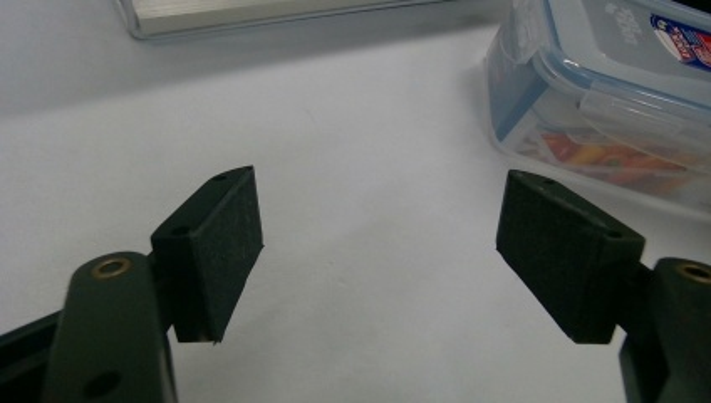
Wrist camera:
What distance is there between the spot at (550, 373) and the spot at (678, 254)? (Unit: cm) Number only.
13.1
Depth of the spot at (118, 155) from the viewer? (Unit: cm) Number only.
16.3
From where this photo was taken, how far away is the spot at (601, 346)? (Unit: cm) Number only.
16.7
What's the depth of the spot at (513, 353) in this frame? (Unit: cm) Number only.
15.5
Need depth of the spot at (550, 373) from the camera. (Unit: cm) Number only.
15.4
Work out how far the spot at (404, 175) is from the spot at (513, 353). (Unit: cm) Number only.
9.8
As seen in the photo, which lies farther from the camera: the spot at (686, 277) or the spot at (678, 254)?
spot at (678, 254)
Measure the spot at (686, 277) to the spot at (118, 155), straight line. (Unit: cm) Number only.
19.7
